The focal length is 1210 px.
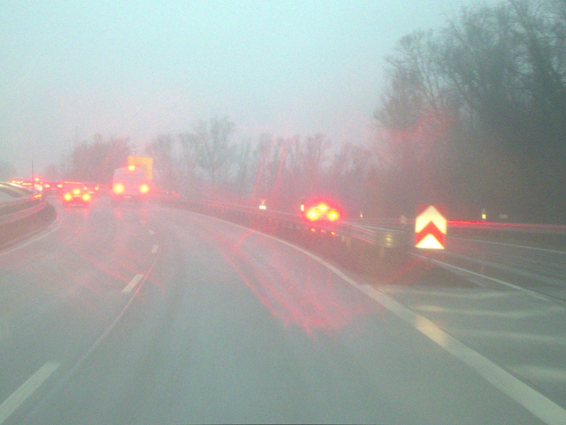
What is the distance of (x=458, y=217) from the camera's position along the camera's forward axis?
21063 mm

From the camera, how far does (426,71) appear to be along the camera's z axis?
2101 cm

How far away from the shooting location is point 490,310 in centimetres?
2091

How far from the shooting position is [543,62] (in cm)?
2071

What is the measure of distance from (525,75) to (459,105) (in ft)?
4.04

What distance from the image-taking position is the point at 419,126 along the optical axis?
21077mm

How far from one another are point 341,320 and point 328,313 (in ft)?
0.84

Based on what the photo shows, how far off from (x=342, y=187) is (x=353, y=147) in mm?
727

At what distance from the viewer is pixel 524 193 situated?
20892 millimetres

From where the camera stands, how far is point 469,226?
21.1 meters

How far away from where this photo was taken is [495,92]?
2097 cm

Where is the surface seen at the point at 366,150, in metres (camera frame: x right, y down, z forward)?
(1.46, -1.07, 21.19)

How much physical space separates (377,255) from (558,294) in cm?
314

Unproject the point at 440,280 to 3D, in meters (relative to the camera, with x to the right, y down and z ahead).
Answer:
(2.74, 1.17, 21.11)

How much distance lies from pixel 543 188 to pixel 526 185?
31 cm

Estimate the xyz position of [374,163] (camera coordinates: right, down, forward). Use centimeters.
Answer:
(160, -86, 2122)

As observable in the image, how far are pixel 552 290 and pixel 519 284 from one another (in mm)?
552

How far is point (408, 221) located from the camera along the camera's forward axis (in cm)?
2113
